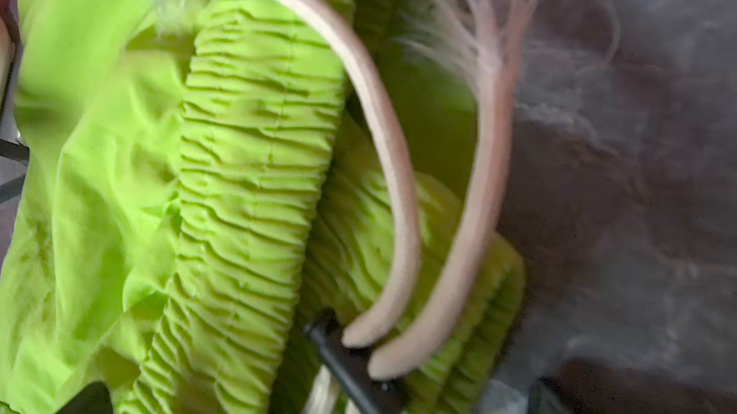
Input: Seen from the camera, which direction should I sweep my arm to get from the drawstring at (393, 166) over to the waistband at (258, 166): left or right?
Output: left
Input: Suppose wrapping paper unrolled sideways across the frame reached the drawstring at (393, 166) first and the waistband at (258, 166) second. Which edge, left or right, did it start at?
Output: right
